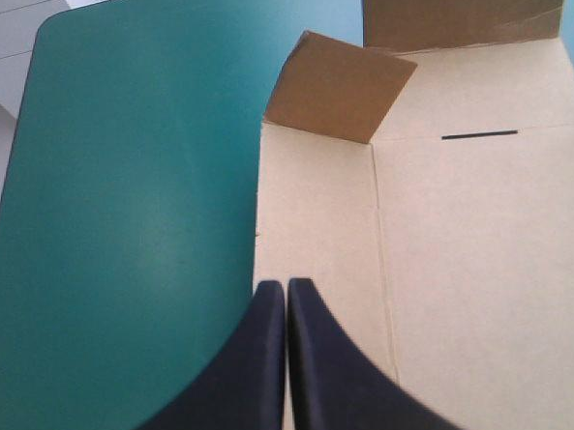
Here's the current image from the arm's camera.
1. Assess if point (74, 366) is at a larger distance from the camera than point (231, 6). (yes/no)
No
2. Measured from the camera, is point (75, 32) farther than point (251, 200)? (yes/no)
Yes
3. camera to point (147, 417) longer than camera to point (200, 225)? (yes/no)
No
4. Any idea how far point (147, 417) is from point (200, 225)?
152 mm
5. Checking: how far is point (148, 336) from my camera right now?
376 mm
6. Can you measure point (231, 6) to point (148, 336)?
386 mm
